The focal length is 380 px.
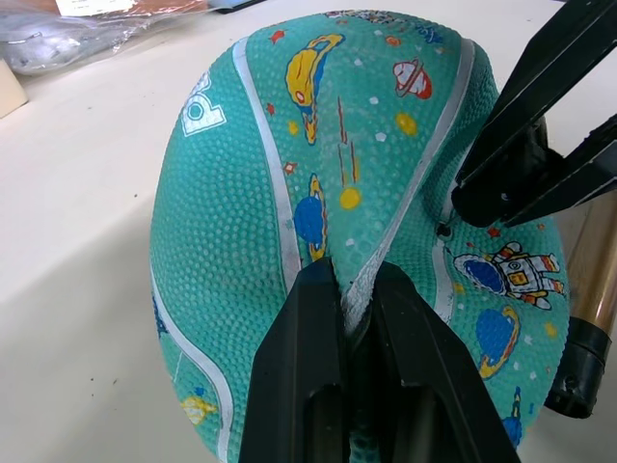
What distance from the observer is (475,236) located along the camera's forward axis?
0.417 ft

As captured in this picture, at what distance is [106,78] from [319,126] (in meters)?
0.341

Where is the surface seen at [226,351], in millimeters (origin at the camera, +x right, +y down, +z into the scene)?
(-22, 34, 105)

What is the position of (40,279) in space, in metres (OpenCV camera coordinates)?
(-0.151, 0.028, 0.215)

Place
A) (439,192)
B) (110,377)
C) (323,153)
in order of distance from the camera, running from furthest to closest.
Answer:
(110,377)
(439,192)
(323,153)

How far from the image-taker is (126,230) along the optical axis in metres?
0.238

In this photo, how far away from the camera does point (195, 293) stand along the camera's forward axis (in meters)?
0.114

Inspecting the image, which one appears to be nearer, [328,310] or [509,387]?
[328,310]

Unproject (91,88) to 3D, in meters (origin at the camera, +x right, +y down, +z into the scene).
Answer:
(-0.196, -0.129, 0.345)

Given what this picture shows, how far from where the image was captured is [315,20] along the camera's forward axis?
118 millimetres

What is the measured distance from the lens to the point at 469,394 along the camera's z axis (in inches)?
2.26

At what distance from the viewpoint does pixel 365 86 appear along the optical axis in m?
0.096

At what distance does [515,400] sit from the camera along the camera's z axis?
0.337 ft

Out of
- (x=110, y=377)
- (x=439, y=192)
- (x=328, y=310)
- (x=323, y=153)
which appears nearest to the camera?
(x=328, y=310)

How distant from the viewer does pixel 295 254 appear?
0.103 metres

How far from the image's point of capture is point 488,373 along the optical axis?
0.100m

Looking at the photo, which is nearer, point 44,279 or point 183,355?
point 183,355

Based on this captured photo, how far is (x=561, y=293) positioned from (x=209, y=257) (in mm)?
112

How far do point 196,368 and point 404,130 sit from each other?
87 millimetres

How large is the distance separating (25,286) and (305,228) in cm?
19.3

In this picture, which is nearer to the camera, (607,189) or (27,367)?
(607,189)

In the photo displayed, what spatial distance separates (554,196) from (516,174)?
0.012 metres
